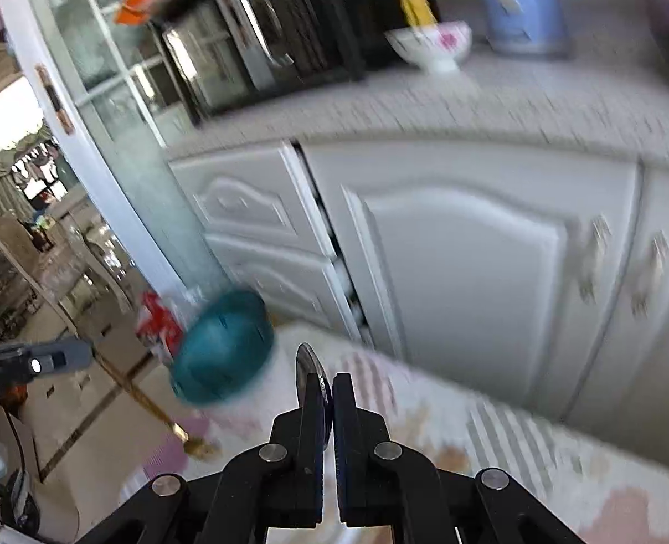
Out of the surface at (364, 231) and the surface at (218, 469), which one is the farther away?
surface at (364, 231)
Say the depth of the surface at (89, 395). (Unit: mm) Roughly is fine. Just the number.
1309
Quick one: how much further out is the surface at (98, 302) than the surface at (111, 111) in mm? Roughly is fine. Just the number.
1393
